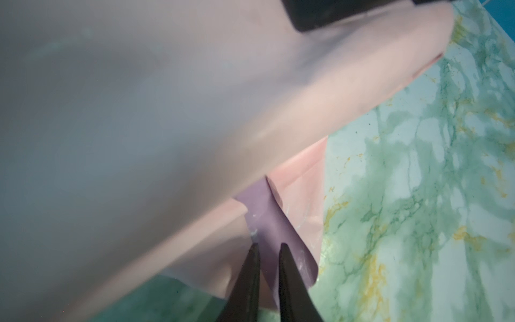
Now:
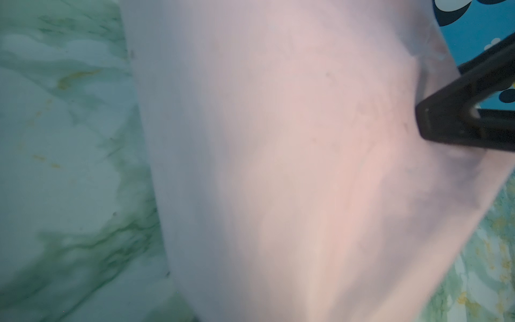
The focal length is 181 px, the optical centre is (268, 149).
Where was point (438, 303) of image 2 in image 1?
[426, 244]
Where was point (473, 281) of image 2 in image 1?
[477, 214]
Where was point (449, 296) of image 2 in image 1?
[442, 234]
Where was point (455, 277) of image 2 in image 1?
[450, 213]
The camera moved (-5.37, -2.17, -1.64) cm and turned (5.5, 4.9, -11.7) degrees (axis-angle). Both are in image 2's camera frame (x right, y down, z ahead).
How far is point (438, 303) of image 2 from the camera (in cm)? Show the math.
Match in image 1: (426, 244)
Lens distortion: small, but non-square pixels can throw off triangulation
Depth by eye ≈ 15.2 cm
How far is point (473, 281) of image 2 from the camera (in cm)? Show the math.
Match in image 1: (477, 214)
Lens distortion: small, but non-square pixels can throw off triangulation
Depth by eye ≈ 18.5 cm
